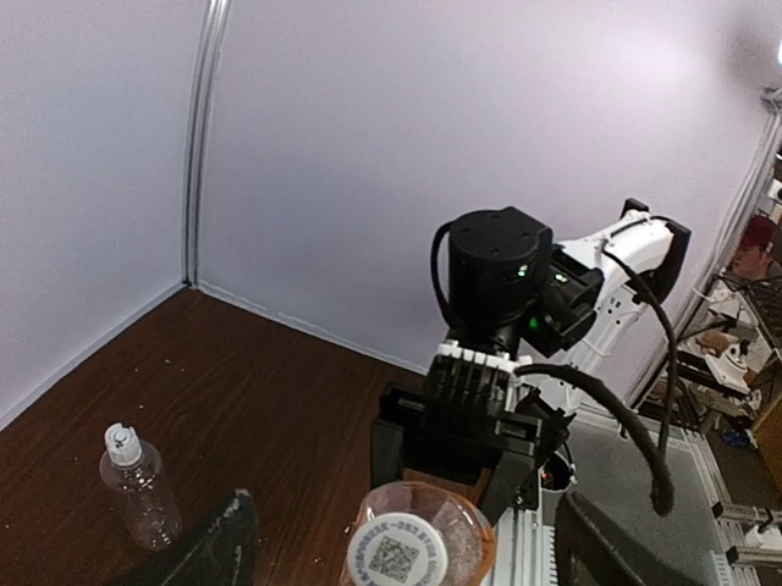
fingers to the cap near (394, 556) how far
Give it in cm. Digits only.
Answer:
2.3
